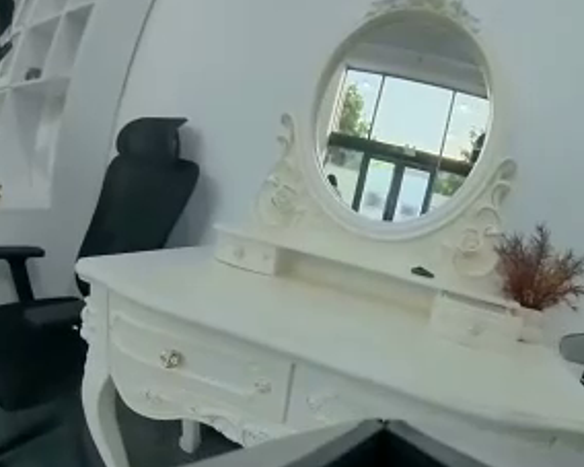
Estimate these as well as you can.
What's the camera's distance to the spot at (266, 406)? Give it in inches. 17.6 in
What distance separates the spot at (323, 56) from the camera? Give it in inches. 30.7 in
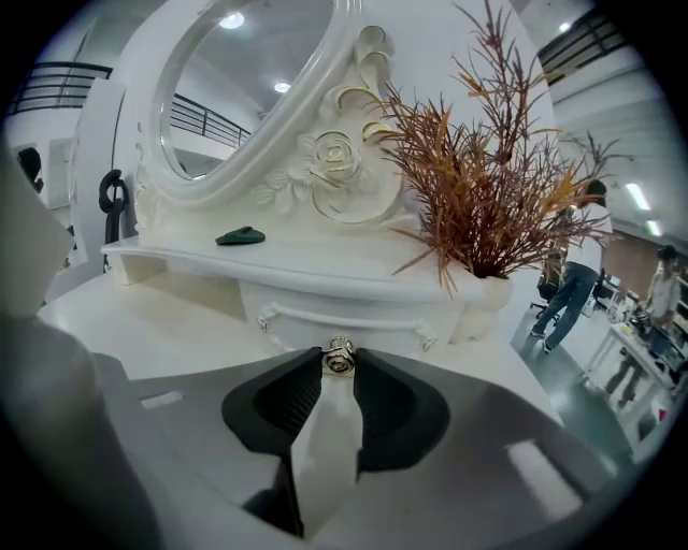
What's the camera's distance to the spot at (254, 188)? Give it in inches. 7.9 in
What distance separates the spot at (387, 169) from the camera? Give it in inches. 6.5 in
